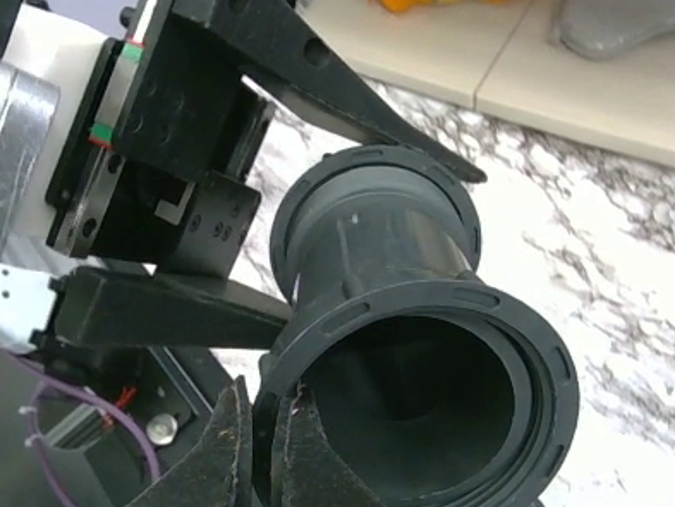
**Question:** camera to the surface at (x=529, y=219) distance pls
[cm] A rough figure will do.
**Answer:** The depth is 65 centimeters.

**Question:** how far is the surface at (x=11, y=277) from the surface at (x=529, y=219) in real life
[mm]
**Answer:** 463 millimeters or so.

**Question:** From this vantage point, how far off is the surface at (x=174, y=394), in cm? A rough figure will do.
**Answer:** Estimated at 64 centimeters.

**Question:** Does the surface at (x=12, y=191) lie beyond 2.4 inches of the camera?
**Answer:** Yes.

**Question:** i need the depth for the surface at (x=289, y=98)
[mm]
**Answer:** Around 219 millimeters.

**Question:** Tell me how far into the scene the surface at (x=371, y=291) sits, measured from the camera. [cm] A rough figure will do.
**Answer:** It's roughly 13 centimeters from the lens.

